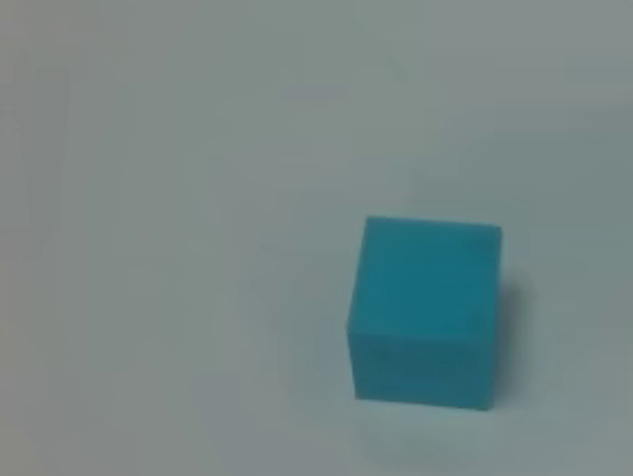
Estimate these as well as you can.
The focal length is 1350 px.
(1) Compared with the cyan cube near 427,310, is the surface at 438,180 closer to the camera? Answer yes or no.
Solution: No.
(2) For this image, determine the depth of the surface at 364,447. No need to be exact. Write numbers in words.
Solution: Four hundred fifteen millimetres.
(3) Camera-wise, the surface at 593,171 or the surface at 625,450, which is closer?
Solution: The surface at 625,450.
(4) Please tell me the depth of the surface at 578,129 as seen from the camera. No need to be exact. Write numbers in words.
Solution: Four hundred eighty-four millimetres.
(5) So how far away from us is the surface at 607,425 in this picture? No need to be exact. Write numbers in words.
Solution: Four hundred ten millimetres.
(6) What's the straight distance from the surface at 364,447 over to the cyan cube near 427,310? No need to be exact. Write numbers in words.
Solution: Fifty millimetres.
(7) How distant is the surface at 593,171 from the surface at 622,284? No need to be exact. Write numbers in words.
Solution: Forty-nine millimetres.
